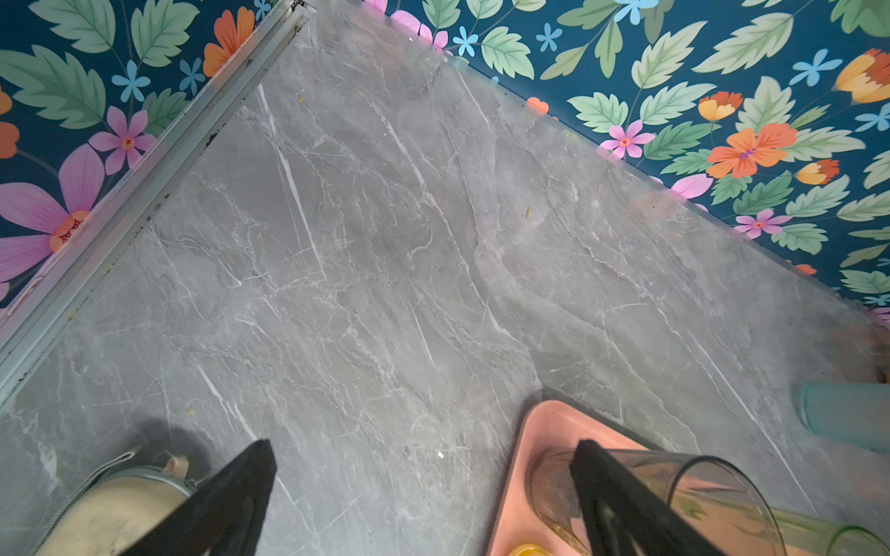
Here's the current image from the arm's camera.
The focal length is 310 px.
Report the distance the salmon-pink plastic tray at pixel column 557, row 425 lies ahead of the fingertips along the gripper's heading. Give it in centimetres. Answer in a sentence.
The gripper's remaining advance to be level with the salmon-pink plastic tray at pixel column 557, row 425 is 14.6 centimetres.
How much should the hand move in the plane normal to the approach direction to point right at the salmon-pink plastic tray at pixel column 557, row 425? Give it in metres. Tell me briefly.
Move the gripper 0.122 metres right and 0.165 metres down.
